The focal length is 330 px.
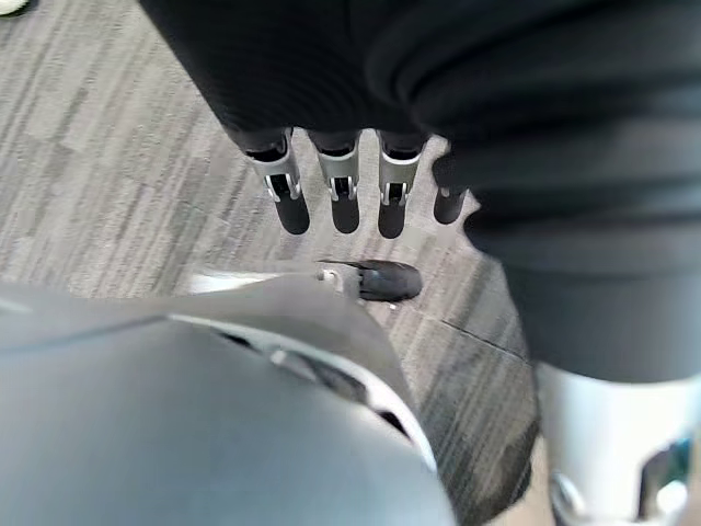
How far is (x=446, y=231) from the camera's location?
0.571 meters

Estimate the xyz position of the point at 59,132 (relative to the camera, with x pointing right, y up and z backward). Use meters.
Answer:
(-0.527, 0.248, -0.579)

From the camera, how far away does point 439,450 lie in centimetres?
58.7

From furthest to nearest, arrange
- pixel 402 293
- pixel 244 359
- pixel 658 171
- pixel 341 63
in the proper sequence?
pixel 402 293, pixel 244 359, pixel 341 63, pixel 658 171

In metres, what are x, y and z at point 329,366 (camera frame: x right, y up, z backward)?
(-0.009, -0.027, -0.095)

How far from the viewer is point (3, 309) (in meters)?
0.085

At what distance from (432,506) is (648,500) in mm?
45

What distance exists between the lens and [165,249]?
586 millimetres

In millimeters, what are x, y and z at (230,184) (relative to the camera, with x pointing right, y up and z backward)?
(-227, 156, -583)

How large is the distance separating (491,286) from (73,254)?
2.415ft

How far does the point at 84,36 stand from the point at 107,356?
2.588 feet

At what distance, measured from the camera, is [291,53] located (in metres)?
0.066

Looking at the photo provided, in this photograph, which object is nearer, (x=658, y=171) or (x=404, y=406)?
(x=658, y=171)

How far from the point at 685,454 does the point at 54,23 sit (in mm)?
915

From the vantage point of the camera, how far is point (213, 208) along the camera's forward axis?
585mm

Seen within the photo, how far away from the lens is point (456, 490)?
59.3 centimetres

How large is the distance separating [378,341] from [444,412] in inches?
19.73

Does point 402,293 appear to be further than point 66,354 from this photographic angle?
Yes

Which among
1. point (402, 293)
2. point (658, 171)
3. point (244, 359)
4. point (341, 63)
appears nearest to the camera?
point (658, 171)

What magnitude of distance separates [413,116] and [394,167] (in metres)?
0.090

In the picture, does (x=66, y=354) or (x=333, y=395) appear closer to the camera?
(x=66, y=354)

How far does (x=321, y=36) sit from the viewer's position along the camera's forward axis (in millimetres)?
61

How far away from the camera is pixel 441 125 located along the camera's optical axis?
2.39 inches
